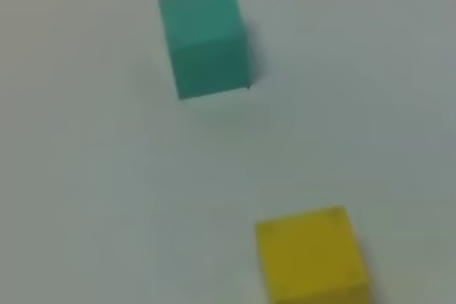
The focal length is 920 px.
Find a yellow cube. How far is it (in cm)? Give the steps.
Position in the image: (318, 285)
Endpoints: (266, 285), (364, 264)
Apparent size = sqrt((364 - 266)**2 + (285 - 264)**2) = 100 px
True size ~ 4.0 cm
Depth = focal length * true size / apparent size = 920 * 4.0 / 100 = 36.8 cm
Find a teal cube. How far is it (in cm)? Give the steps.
Position in the image: (207, 41)
Endpoints: (169, 47), (245, 32)
Apparent size = sqrt((245 - 169)**2 + (47 - 32)**2) = 77 px
True size ~ 3.9 cm
Depth = focal length * true size / apparent size = 920 * 3.9 / 77 = 46.6 cm
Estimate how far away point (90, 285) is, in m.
0.420
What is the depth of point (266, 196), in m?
0.448
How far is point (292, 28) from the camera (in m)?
0.524
